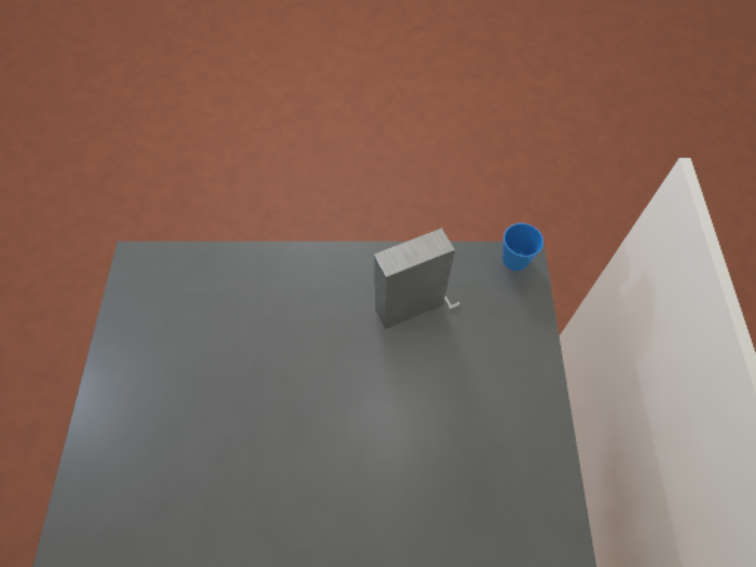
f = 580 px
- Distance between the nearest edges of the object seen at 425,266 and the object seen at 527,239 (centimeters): 16.1
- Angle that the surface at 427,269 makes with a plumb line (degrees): 1
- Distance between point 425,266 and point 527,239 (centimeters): 34.0
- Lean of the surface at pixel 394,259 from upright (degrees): 90
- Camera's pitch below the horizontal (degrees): 61
